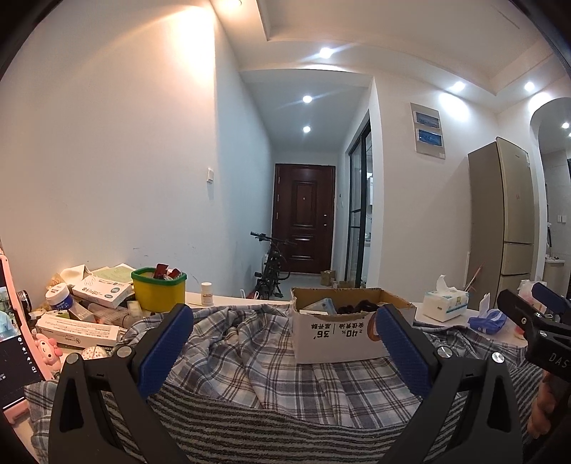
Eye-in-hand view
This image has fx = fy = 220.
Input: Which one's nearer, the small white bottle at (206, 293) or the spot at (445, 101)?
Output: small white bottle at (206, 293)
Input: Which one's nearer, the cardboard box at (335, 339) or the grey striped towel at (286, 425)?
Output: grey striped towel
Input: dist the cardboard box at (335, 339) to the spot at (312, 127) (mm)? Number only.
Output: 3272
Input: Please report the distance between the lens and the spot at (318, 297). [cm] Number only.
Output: 43.6
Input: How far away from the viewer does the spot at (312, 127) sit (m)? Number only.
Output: 2.979
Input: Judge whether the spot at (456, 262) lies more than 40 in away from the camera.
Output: yes
